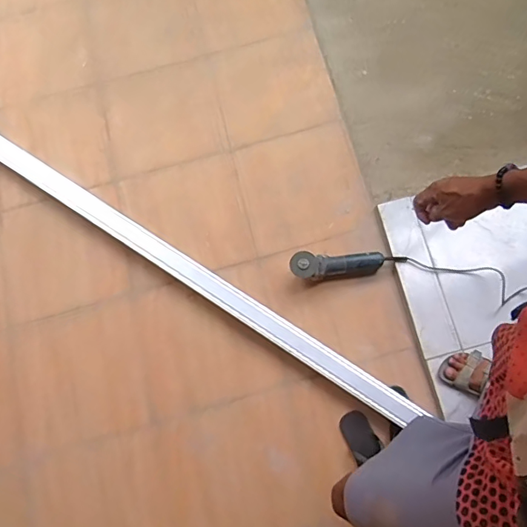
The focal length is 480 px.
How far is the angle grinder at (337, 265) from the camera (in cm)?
144.3
